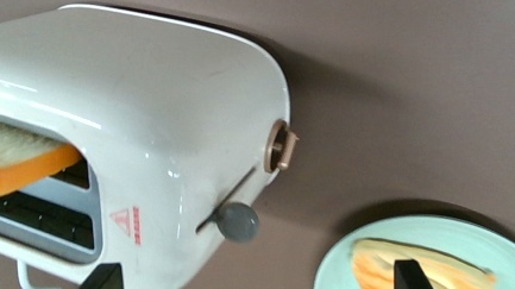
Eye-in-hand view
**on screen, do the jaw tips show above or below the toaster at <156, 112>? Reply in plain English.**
In the image, the jaw tips are below the toaster at <156, 112>.

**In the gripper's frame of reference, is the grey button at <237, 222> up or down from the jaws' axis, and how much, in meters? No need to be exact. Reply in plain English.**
The TCP, moving up or down in the gripper's own frame to center on the grey button at <237, 222>, needs to go 0.03 meters down.

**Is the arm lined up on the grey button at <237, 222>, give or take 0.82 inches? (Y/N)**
N

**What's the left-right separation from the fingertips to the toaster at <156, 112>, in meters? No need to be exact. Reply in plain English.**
The lateral move that lines the hand up with the toaster at <156, 112> is 0.06 meters left.

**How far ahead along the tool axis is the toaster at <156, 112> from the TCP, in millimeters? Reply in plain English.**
Along where the gripper points, the separation between its tips and the toaster at <156, 112> is 90 millimeters.

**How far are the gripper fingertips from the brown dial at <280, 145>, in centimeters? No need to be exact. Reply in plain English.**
The brown dial at <280, 145> sits 18 centimeters from the gripper's fingertips.

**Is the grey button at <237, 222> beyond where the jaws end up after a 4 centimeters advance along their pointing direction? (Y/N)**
Y

